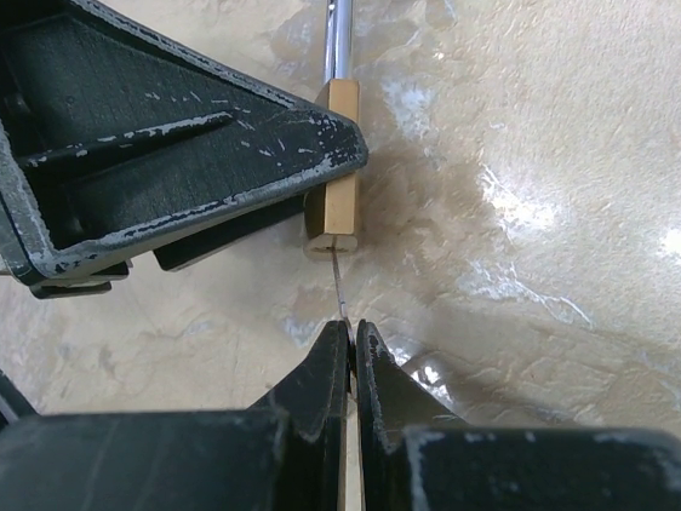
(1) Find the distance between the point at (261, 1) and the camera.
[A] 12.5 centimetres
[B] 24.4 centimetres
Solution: B
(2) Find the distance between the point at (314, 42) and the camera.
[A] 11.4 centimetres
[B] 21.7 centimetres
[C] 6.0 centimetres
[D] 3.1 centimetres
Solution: B
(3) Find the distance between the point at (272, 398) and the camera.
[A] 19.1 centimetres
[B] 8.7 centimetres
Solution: B
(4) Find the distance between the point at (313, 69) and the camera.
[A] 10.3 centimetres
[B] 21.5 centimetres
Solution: B
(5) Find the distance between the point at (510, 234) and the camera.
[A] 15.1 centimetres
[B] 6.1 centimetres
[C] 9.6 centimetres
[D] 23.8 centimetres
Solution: A
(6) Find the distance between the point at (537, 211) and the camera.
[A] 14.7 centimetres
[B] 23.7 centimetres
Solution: A
